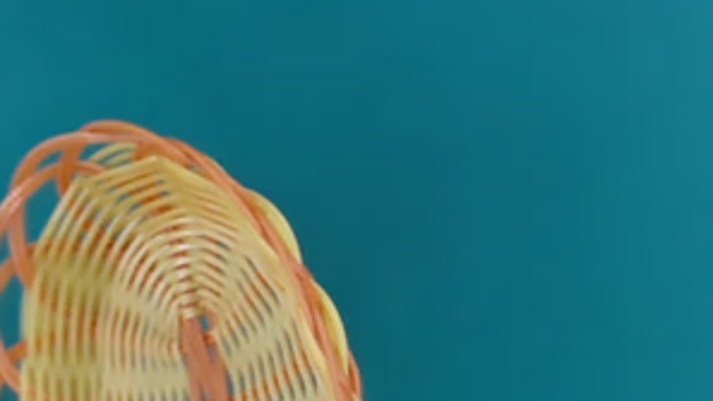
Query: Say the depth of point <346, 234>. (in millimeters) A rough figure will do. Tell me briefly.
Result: Approximately 458mm.
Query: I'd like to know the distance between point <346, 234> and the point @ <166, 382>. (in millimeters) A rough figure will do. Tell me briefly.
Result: Somewhere around 198mm.
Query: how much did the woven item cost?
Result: Can't tell from a photo.
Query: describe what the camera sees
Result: A woven basket in pale yellow and orange sits at the lower left, partly cut off, against a plain teal background.
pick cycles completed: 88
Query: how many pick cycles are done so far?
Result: 88 pick cycles are done.
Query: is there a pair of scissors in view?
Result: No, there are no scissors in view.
